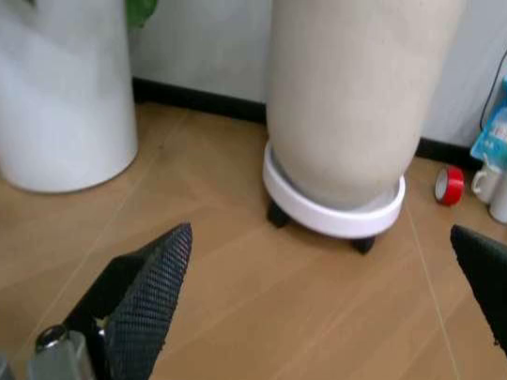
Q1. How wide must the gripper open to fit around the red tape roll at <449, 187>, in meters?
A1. Approx. 0.086 m.

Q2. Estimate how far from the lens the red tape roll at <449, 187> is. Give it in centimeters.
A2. Approx. 96.5 cm.

